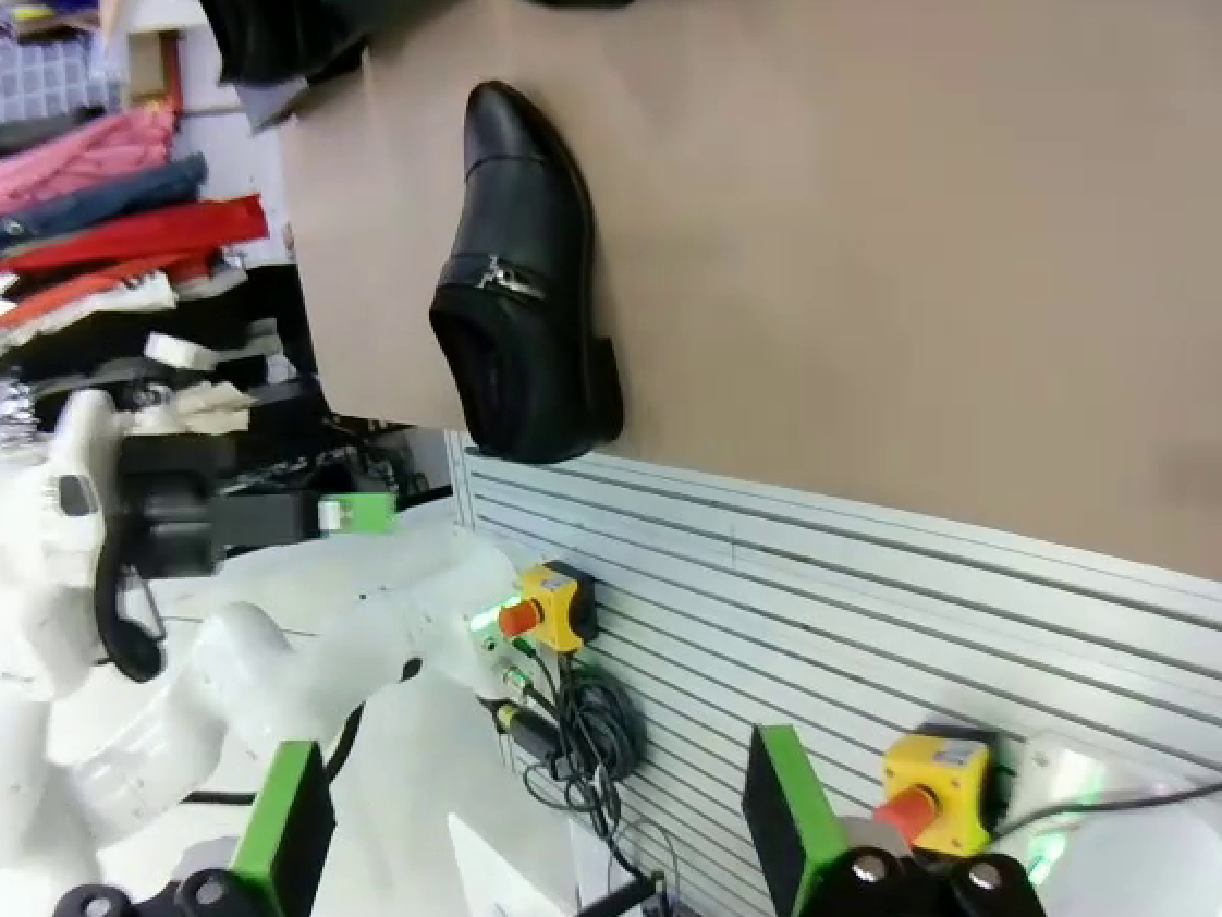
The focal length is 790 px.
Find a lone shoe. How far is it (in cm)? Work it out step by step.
Position in the image: (526, 273)
Edge pixels: (437, 285), (594, 260)
Size in pixels = sqrt((594 - 437)**2 + (285 - 260)**2) = 159 px
Physical size ~ 10.5 cm
Distance = focal length * physical size / size in pixels = 790 * 10.5 / 159 = 52.2 cm
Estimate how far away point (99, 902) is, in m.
0.085
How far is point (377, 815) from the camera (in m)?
1.369
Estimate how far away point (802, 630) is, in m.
0.627
